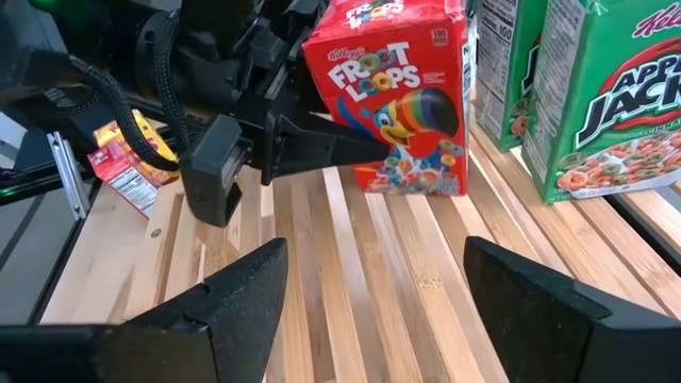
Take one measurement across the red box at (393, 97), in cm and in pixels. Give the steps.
Real span ≈ 7.8 cm
Opposite edges: (322, 97), (467, 97)
Apparent span = 467 − 322 = 145 px
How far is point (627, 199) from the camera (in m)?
0.202
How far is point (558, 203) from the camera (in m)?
0.211
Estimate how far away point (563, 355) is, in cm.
6.4
